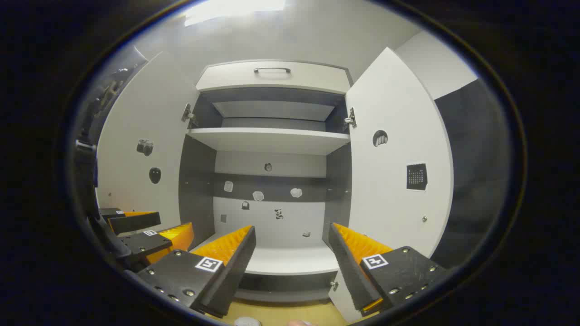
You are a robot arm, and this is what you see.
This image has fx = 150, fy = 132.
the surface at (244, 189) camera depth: 58.8 centimetres
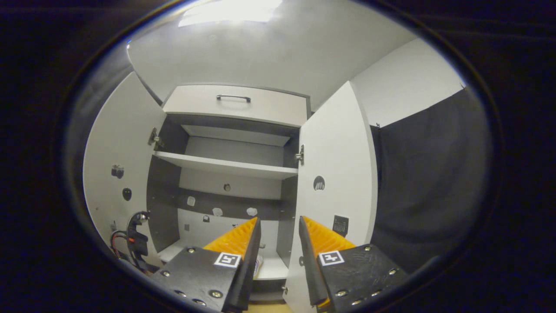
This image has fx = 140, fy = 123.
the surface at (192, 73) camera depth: 129.5 centimetres
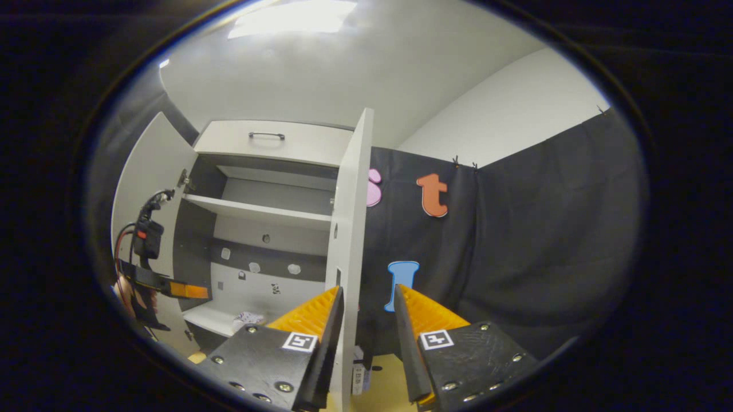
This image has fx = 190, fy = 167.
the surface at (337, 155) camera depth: 46.9 centimetres
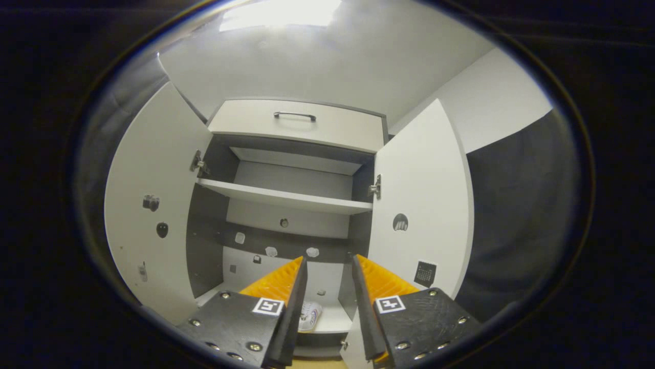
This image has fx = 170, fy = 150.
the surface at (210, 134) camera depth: 35.2 centimetres
